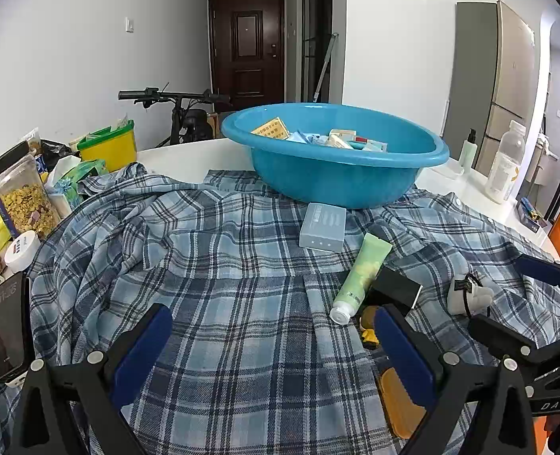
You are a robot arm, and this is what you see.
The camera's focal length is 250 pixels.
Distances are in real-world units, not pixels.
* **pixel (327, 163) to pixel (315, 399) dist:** 21.2 cm.
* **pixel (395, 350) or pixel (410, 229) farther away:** Pixel (410, 229).
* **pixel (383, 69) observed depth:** 129.4 cm.
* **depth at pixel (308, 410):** 13.2 cm.
